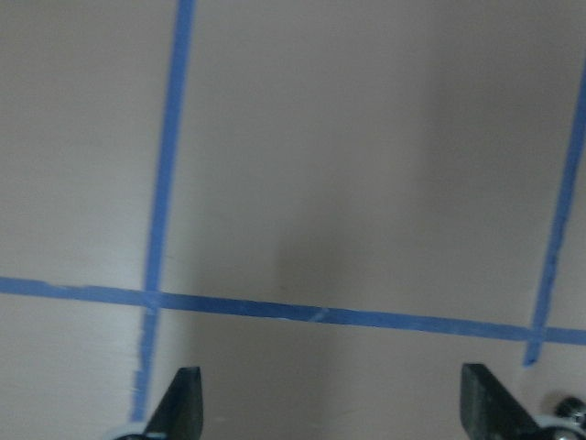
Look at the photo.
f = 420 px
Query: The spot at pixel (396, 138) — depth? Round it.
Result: Roughly 26 cm.
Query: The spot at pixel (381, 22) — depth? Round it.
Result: Roughly 26 cm.
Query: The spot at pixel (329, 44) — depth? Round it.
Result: Roughly 26 cm.
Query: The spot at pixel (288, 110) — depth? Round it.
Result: Roughly 26 cm.
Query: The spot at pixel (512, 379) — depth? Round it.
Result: Roughly 28 cm.
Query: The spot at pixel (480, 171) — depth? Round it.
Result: Roughly 27 cm.
